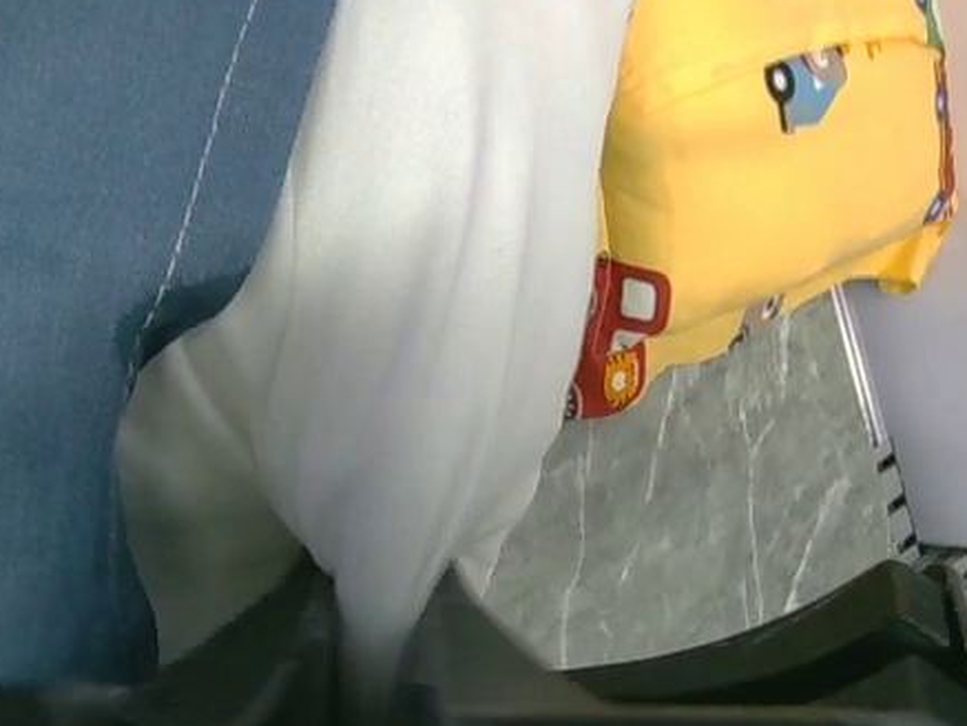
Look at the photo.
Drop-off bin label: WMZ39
Operator: What's the approach-axis offset to the point seen at [760, 125] from the fingertips (inches)? Format: JSON
Robot: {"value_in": 10.2}
Operator: Should the end effector go left or right so it's aligned with the point seen at [760, 125]? Format: JSON
Robot: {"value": "right"}
Operator: Is the point seen at [737, 180] on the gripper's right or left side? Format: JSON
Robot: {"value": "right"}
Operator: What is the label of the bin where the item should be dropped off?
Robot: WMZ39
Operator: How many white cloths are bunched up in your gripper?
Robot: One
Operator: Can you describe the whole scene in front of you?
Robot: Your dark gripper is at the bottom of the view, with a bunched white cloth between its fingers. Blue fabric with a pale line of stitching fills the left side, and a yellow cloth printed with cartoon vehicles is at the upper right. Below the yellow cloth is a grey-green surface with white, marble-like veins.
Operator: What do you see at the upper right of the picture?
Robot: Yellow fabric with a vehicle print
